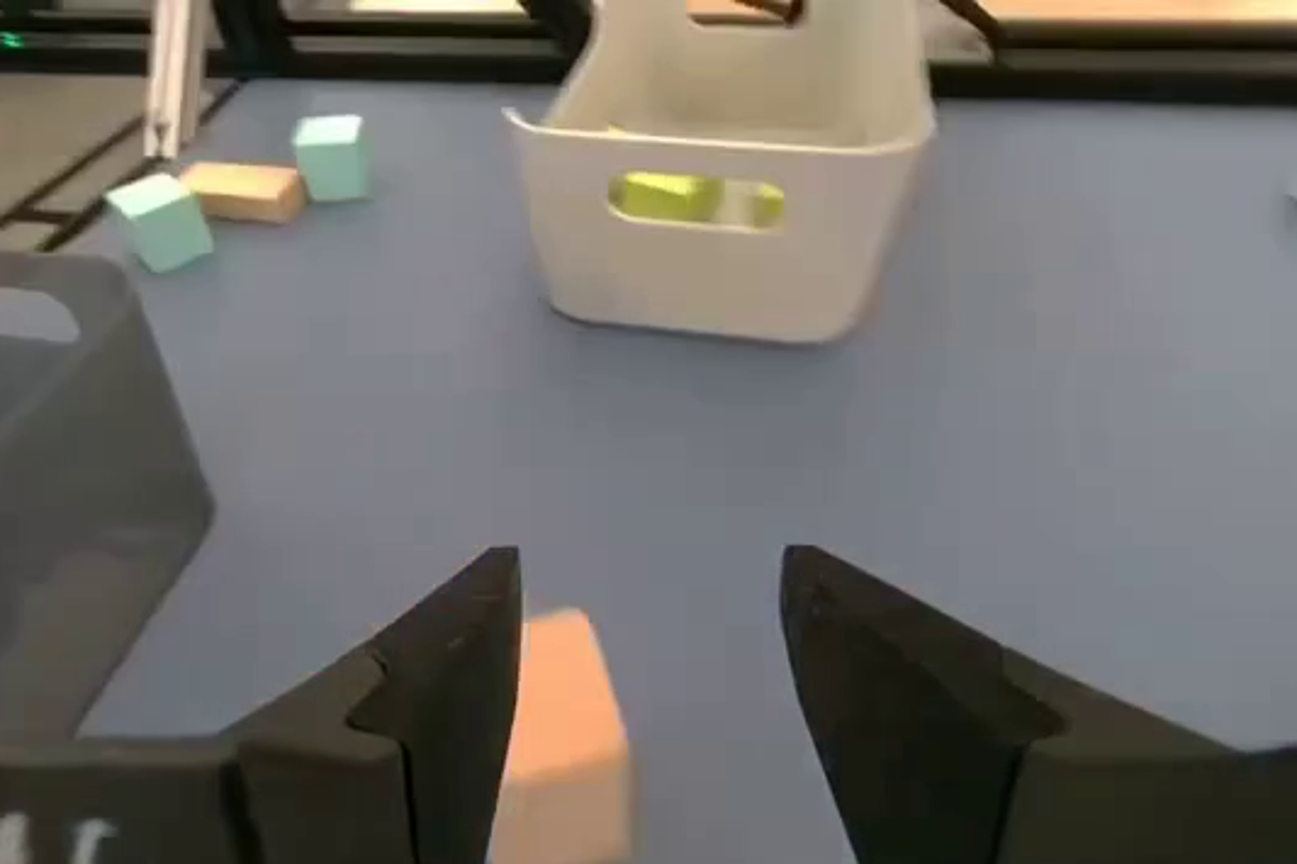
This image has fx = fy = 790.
Measured across, the block at pixel (156, 205) comes to 3.4 cm.
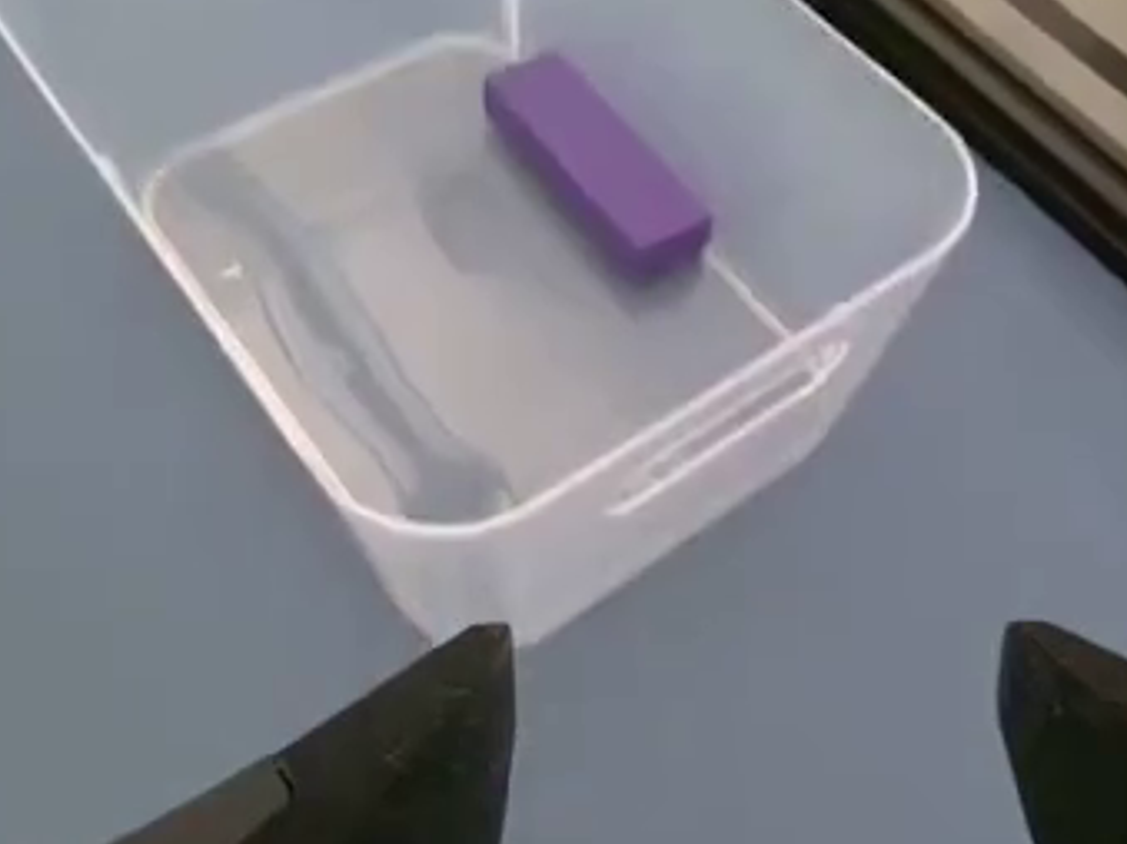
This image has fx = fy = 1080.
Measured across, the purple block at pixel (603, 174) comes to 2.7 cm.
